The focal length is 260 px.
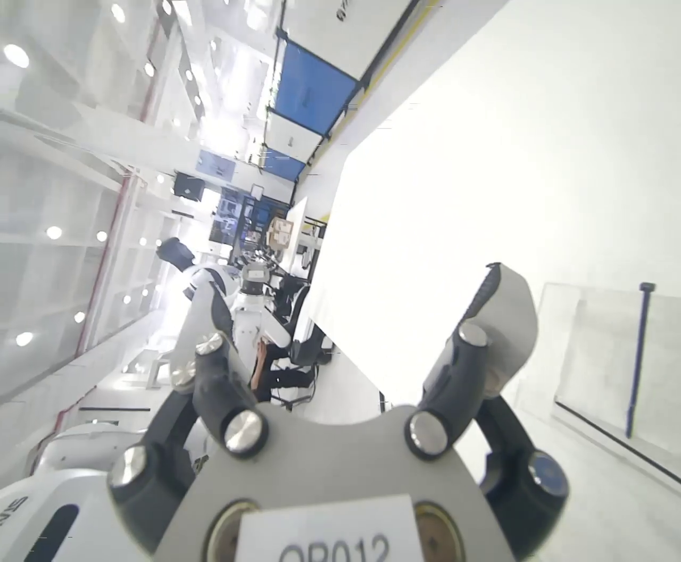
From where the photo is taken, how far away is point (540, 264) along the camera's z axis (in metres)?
0.216

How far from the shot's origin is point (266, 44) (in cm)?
488.7

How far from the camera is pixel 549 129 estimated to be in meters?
0.238

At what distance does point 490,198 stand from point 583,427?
22.5cm

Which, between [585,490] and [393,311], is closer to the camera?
[585,490]

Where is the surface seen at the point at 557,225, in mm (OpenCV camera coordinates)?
(189, -37, 211)

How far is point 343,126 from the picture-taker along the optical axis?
10.513ft

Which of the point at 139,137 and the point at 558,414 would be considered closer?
the point at 558,414

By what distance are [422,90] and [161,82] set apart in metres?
6.939

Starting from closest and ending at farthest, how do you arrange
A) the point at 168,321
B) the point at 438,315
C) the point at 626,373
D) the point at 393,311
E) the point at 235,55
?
the point at 626,373 < the point at 438,315 < the point at 393,311 < the point at 235,55 < the point at 168,321

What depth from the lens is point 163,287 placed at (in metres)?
5.955

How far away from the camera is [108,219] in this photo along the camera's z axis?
5101 millimetres

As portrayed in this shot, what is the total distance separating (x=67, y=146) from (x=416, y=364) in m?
6.580

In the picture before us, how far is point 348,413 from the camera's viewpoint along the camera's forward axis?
1756mm

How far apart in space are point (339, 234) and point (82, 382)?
21.039 feet

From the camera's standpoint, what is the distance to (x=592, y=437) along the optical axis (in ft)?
0.524

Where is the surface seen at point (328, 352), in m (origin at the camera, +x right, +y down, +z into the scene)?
(-0.133, 0.779, 2.220)

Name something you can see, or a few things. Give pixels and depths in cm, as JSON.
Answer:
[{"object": "sheet", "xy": [586, 346], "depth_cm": 17.5}]
